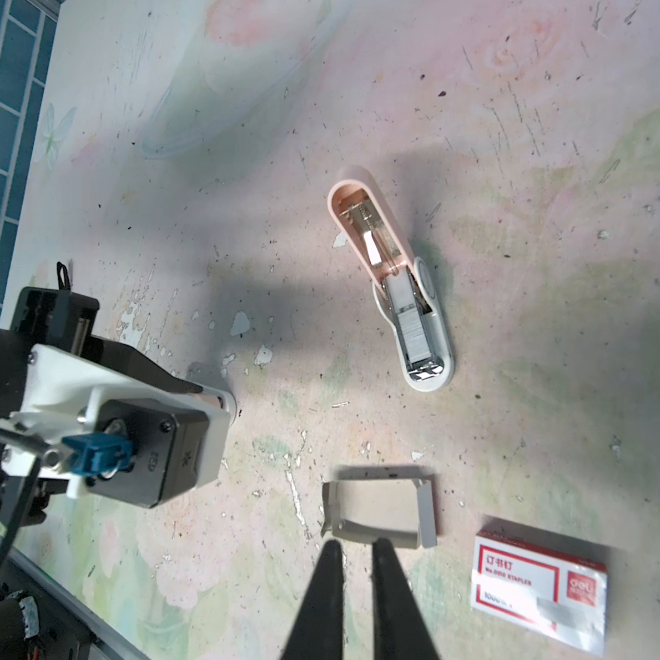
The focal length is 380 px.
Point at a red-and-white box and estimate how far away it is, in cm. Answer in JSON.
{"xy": [538, 590], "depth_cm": 15.9}
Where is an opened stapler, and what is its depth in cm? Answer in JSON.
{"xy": [386, 266], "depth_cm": 20.3}
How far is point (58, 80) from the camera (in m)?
0.541
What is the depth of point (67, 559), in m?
0.364
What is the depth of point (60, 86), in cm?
53.2
